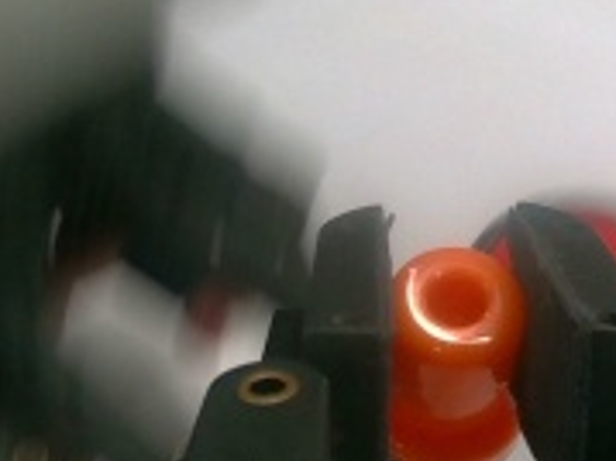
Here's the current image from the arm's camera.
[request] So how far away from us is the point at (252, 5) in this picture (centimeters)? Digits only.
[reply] 46.0
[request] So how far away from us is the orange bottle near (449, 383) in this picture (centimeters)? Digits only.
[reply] 8.2
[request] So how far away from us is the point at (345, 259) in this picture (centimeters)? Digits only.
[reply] 8.2
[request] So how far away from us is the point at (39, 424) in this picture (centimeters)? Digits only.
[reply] 11.4
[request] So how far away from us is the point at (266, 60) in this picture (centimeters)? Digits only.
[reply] 40.0
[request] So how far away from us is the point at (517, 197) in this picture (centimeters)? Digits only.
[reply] 27.7
